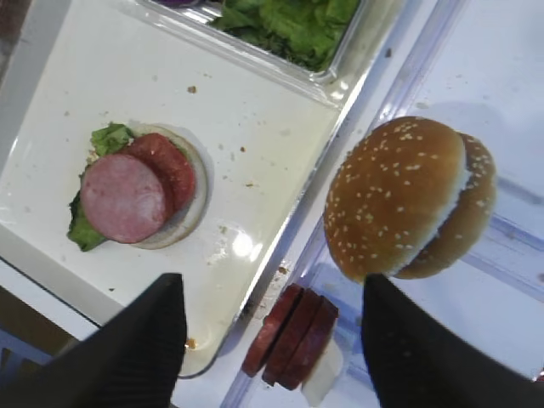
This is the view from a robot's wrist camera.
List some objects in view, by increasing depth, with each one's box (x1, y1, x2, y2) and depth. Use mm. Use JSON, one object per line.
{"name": "sesame burger bun", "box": [324, 116, 469, 282], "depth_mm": 185}
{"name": "sesame burger bun", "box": [395, 133, 496, 279], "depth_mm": 189}
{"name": "red sausage slice", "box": [263, 289, 322, 386], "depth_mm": 243}
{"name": "red sausage slice", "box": [279, 298, 338, 390], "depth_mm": 243}
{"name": "red sausage slice", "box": [241, 284, 303, 377], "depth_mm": 243}
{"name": "green lettuce", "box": [211, 0, 360, 71], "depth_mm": 263}
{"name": "open-faced sandwich", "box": [68, 123, 208, 252], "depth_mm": 279}
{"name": "clear plastic container", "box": [132, 0, 405, 109], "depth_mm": 280}
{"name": "red sausage slice", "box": [81, 154, 173, 243], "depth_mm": 282}
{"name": "red sausage slice", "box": [123, 133, 196, 211], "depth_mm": 291}
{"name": "green lettuce", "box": [67, 123, 133, 252], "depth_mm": 303}
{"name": "white tray", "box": [0, 0, 364, 377], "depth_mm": 336}

